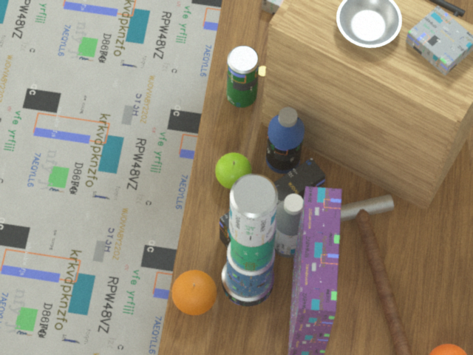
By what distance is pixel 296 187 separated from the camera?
7.177 feet

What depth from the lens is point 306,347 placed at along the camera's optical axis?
6.759ft

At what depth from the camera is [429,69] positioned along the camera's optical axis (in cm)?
200.1

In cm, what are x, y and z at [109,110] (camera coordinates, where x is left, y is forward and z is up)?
(30.6, 326.4, 16.2)

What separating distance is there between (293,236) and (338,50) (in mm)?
319

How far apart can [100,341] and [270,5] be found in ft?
3.264

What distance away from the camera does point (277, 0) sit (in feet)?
7.843

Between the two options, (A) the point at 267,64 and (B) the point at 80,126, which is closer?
(A) the point at 267,64

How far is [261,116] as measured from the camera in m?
2.341

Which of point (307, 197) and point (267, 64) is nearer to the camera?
point (307, 197)

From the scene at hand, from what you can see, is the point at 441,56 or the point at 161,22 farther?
the point at 161,22

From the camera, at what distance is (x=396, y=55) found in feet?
6.591

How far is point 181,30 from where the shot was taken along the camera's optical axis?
11.009ft

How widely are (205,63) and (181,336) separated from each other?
125.8 cm

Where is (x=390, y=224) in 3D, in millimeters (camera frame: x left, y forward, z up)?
(-258, 2265, -79)

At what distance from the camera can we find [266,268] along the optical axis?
6.818 feet

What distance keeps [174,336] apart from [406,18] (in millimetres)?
626

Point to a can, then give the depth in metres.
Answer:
(242,76), 2.236 metres
